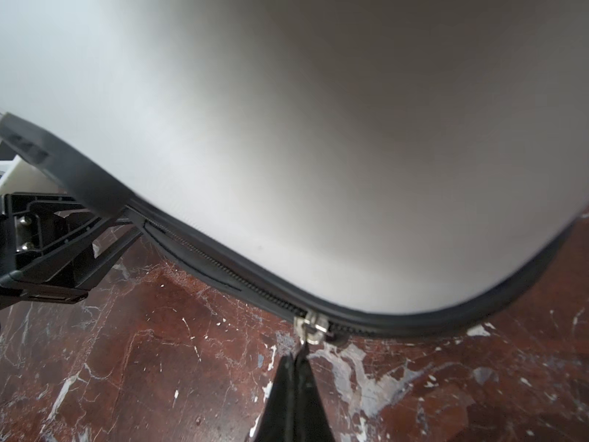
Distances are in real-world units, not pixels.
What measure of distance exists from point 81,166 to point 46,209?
0.586ft

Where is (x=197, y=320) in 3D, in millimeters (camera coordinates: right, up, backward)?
(-89, -85, -226)

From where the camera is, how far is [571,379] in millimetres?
133

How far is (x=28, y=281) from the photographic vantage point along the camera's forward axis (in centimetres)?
17.4

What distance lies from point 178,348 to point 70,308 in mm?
181

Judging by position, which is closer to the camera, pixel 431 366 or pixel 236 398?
pixel 431 366

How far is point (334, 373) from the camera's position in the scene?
170 millimetres

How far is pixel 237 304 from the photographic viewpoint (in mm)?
218

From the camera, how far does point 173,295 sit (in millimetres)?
248

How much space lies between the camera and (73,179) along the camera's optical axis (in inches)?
3.06

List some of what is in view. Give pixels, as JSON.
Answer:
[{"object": "zipper band", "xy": [443, 318]}]

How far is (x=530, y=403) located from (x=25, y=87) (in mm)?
250

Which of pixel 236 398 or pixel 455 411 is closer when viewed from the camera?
pixel 455 411

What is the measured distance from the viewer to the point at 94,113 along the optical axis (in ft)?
0.213

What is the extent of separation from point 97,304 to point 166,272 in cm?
9.8

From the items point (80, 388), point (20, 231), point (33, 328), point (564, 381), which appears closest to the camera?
point (564, 381)

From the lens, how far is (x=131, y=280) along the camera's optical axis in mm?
277

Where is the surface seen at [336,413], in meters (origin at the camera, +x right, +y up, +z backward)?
(0.027, -0.116, -0.160)
